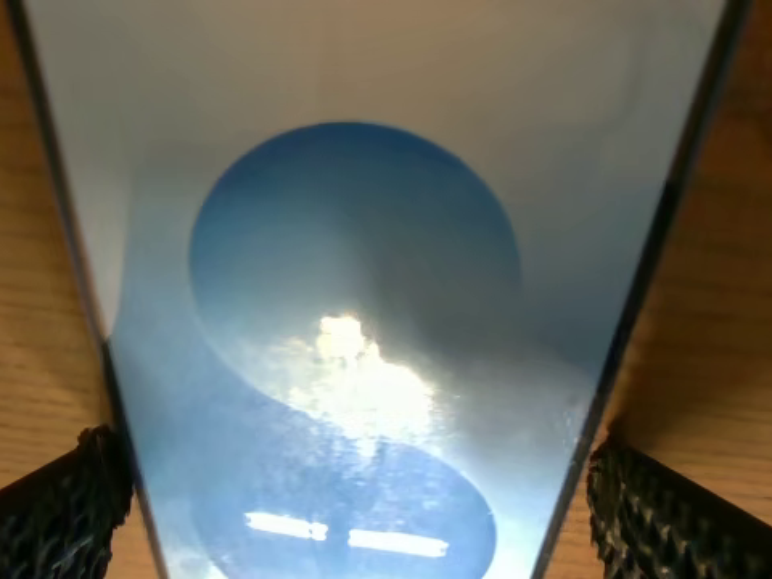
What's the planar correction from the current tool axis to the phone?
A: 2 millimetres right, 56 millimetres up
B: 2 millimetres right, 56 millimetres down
A
